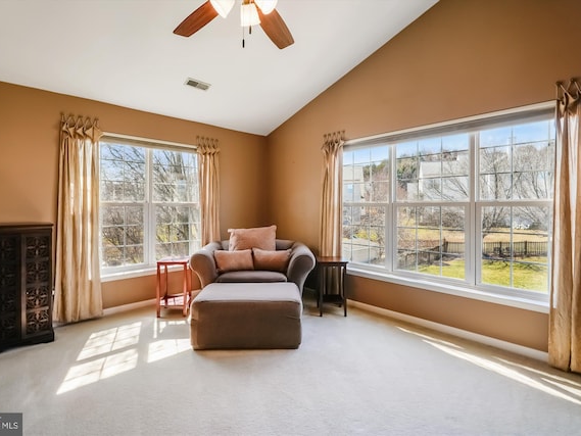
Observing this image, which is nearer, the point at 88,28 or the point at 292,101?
the point at 88,28

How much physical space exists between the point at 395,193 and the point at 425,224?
0.50 m

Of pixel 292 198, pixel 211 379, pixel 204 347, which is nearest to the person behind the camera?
pixel 211 379

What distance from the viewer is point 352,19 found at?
2.87 meters

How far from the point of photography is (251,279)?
10.5ft

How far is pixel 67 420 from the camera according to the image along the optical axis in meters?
1.62

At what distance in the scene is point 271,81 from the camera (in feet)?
11.4

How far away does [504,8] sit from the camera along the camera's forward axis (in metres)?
2.57

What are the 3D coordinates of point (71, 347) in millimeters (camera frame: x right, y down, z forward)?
(-1985, 1177, 2494)

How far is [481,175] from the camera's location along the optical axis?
9.44ft

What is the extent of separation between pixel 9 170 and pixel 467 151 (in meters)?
4.54

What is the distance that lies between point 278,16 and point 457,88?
1.95 metres

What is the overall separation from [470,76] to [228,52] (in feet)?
7.79

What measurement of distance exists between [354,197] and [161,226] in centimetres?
265

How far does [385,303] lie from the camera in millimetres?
3450

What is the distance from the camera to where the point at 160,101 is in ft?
11.2

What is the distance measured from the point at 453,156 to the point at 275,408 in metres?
2.87

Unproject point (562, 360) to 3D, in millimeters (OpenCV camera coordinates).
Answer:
(2084, 1101, 2279)

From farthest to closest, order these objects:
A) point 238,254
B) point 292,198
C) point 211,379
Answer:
point 292,198 → point 238,254 → point 211,379

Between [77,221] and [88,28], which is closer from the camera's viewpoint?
[88,28]

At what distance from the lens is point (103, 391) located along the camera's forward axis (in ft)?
6.20

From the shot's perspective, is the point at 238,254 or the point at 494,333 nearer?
the point at 494,333

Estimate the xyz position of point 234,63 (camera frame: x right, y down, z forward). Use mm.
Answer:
(-618, -1680, 3076)
